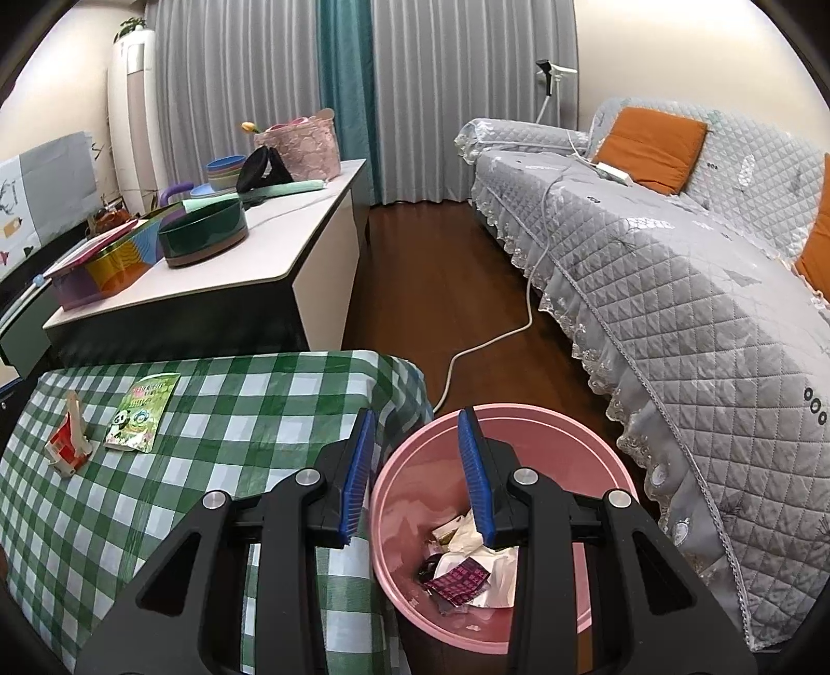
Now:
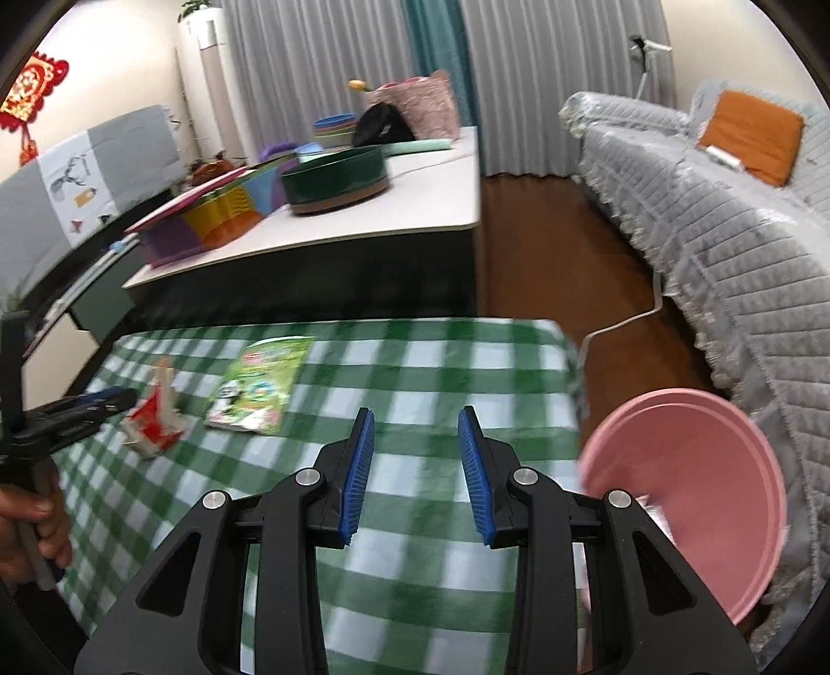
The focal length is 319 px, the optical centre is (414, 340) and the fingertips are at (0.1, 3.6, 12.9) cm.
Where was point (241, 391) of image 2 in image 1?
[128, 419]
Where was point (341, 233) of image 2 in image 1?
[198, 286]
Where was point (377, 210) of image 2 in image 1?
[229, 261]
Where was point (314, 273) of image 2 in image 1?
[183, 319]
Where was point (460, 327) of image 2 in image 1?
[285, 361]
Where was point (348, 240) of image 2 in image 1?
[202, 292]
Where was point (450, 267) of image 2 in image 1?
[280, 310]
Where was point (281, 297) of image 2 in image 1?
[161, 338]
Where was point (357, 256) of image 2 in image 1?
[212, 303]
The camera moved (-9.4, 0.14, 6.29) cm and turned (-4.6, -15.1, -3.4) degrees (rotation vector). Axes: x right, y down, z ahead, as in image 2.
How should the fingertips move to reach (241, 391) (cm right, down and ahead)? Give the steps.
Match in image 1: (128, 419)
Lens distortion: too large to triangulate
Estimated depth ~ 26.9 cm
Right of the camera ~ -16.5 cm
Down from the camera ~ 4.8 cm
From the fingertips = (right, down, depth) - fingertips = (-16.5, 4.8, 26.9) - (0.1, 3.6, 12.9) = (-16.6, 1.2, 14.0) cm
Would closing now pinch that exact spot? no
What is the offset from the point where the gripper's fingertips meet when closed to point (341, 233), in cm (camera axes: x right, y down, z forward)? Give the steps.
Match in image 1: (198, 286)
Lens distortion: too large to triangulate
Estimated depth ~ 27.9 cm
Right of the camera ~ -6.8 cm
Down from the camera ~ -9.9 cm
From the fingertips = (right, down, depth) - fingertips = (-6.8, -9.9, 27.9) - (0.1, 3.6, 12.9) = (-6.9, -13.5, 15.0) cm
Would closing now pinch that exact spot? no
